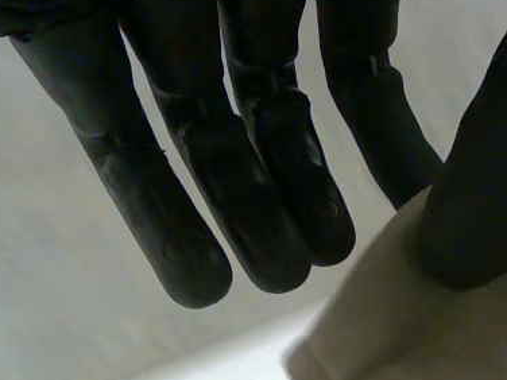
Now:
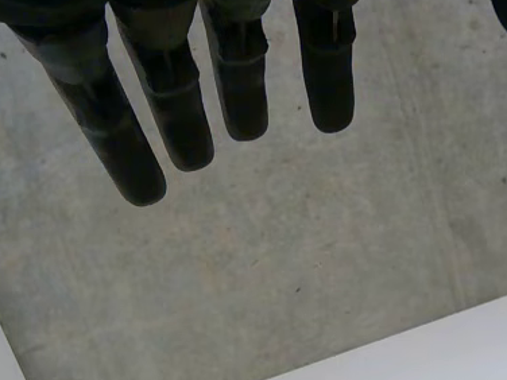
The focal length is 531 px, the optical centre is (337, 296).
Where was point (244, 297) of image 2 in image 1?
[126, 279]
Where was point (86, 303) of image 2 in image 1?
out of view
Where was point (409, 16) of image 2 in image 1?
out of view
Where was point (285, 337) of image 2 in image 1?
[180, 326]
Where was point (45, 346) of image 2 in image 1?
out of view
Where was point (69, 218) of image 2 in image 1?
out of view
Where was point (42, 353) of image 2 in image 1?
out of view
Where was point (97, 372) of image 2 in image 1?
out of view
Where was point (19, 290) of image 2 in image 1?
out of view
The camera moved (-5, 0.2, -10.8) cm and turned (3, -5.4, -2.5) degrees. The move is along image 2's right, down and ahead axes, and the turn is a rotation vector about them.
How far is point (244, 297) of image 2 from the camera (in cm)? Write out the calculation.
In image 1: (126, 279)
Lens distortion: small
With the camera's turn undone = (126, 279) rotated by (-3, 5.4, 2.5) degrees = (182, 299)
Shift in x = 182 - 244 = -62 px
Pixels from centre = 182 - 337 = -155 px
Depth = (focal length × move right - pixels from centre × move ahead) / shift = (531 × (-5) - (-155) × (-10.8)) / (-62) = (-2655 - 1674) / (-62) = -4329 / (-62) = 69.8 cm
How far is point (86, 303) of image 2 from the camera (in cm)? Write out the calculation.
In image 1: out of view, so can't triangulate
Depth by eye ≈ 65.9 cm
